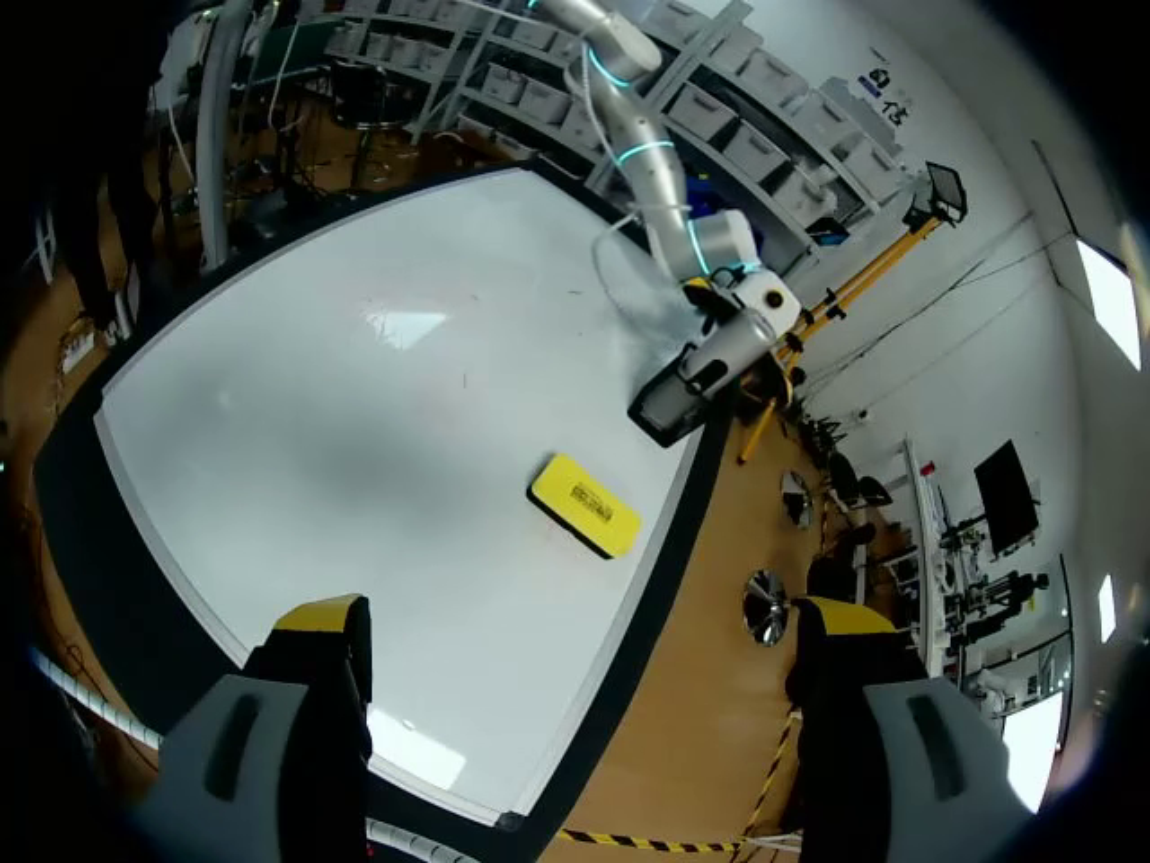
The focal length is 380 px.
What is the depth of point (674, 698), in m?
1.117
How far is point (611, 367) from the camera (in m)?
0.493
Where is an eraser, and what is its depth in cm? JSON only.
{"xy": [584, 506], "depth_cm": 34.8}
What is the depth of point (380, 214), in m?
0.415
